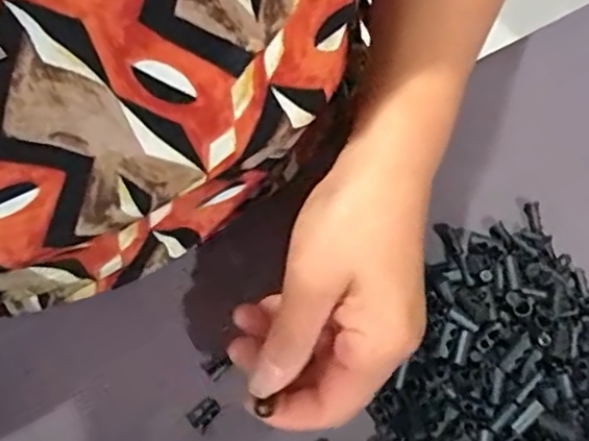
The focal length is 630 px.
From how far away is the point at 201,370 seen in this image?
0.342 m

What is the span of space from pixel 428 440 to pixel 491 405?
0.036 metres

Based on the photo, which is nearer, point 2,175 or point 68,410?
point 2,175

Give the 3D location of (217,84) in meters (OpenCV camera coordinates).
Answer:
(-0.030, -0.053, 0.245)

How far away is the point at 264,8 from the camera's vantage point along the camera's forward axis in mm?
235

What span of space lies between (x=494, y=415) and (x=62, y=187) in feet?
0.743

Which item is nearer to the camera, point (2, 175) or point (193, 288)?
point (2, 175)

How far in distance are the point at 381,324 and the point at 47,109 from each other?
15.5cm

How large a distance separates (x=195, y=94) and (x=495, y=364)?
7.82 inches

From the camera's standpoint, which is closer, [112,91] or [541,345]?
[112,91]

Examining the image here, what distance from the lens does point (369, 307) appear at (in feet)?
0.832

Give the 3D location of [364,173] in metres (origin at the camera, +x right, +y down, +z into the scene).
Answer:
(0.030, -0.020, 0.271)

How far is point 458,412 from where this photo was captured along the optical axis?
0.311m

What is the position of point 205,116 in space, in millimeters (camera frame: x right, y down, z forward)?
(-36, -42, 253)

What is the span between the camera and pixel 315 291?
0.263m

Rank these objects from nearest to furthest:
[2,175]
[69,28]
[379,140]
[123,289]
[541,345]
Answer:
1. [69,28]
2. [2,175]
3. [379,140]
4. [541,345]
5. [123,289]

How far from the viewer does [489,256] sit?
0.339 m

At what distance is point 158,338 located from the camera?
0.350 metres

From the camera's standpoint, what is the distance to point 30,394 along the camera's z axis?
34.4cm

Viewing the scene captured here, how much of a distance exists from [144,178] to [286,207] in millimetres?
128

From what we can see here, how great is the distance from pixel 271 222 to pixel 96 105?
0.153 m

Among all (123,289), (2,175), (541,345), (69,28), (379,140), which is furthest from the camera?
(123,289)

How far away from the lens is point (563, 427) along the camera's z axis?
0.936 feet
